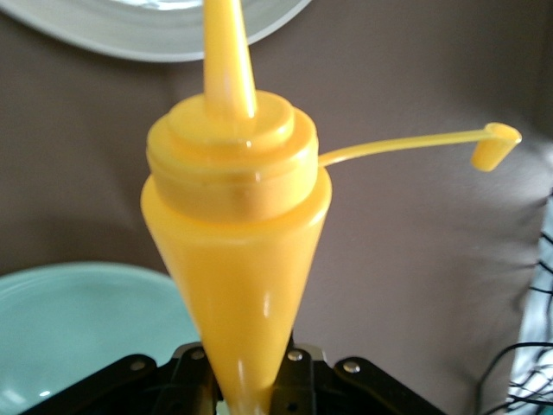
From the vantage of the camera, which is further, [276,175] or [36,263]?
[36,263]

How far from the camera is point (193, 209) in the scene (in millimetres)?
63

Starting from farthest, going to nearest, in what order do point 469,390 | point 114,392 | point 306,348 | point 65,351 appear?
point 469,390 > point 65,351 > point 306,348 > point 114,392

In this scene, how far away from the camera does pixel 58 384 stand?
0.230 metres

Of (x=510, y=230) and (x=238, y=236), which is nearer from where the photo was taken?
(x=238, y=236)

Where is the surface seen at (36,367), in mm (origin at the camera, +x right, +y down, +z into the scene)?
(-159, 104, 218)

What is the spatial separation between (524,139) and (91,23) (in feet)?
1.059

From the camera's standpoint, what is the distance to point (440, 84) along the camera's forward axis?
234mm

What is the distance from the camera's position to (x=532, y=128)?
28.0cm

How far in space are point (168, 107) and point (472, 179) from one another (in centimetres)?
24.9

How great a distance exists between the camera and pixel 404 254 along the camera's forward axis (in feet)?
0.968

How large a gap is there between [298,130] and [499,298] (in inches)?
15.93

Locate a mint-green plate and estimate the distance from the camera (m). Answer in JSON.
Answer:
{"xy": [79, 328], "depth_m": 0.216}

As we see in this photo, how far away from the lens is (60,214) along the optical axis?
0.617 feet

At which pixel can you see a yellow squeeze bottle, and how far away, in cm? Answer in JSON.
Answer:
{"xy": [238, 260], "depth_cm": 6.7}

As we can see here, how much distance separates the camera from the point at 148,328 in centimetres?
23.3

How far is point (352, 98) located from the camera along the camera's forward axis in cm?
21.8

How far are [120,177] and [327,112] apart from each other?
0.433 feet

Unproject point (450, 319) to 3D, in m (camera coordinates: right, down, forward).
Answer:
(0.188, 0.121, 0.362)
